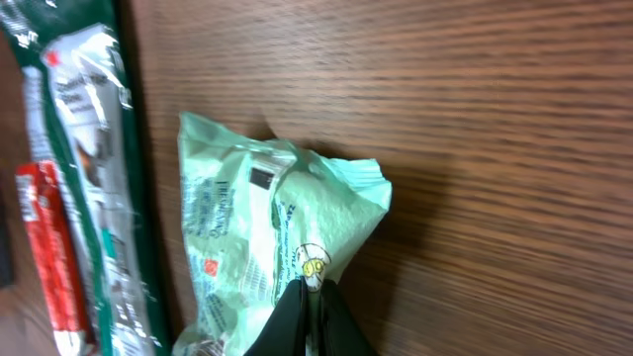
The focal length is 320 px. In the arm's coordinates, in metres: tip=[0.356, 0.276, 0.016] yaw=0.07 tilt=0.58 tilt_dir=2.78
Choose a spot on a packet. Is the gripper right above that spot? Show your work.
Packet: pixel (287, 207)
Going straight down, the gripper lands at: (351, 260)
Error right in the image ≈ -0.008 m
Error up in the image ≈ 0.026 m
Image right, in the arm's axes = (cos(yaw), sin(yaw)) = (cos(0.07), sin(0.07)) = (0.998, 0.070)
Image up, in the arm's axes = (-sin(yaw), cos(yaw)) = (-0.070, 0.998)
Move = error right × image right + error up × image up = -0.008 × (0.998, 0.070) + 0.026 × (-0.070, 0.998) = (-0.010, 0.025) m
Goal = tip + move = (0.356, 0.276) + (-0.010, 0.025) = (0.346, 0.301) m
Length of the move = √((-0.010)² + 0.025²) = 0.027 m
Lined up (within 0.02 m)? 0.027 ≥ 0.02, so no
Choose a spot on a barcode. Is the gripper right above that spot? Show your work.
Barcode: pixel (23, 179)
Going straight down, the gripper lands at: (351, 260)
Error right in the image ≈ -0.241 m
Error up in the image ≈ 0.007 m
Image right, in the arm's axes = (cos(yaw), sin(yaw)) = (cos(0.07), sin(0.07)) = (0.998, 0.070)
Image up, in the arm's axes = (-sin(yaw), cos(yaw)) = (-0.070, 0.998)
Move = error right × image right + error up × image up = -0.241 × (0.998, 0.070) + 0.007 × (-0.070, 0.998) = (-0.241, -0.010) m
Goal = tip + move = (0.356, 0.276) + (-0.241, -0.010) = (0.115, 0.266) m
Length of the move = √((-0.241)² + (-0.010)²) = 0.241 m
Lined up (within 0.02 m)? 0.241 ≥ 0.02, so no
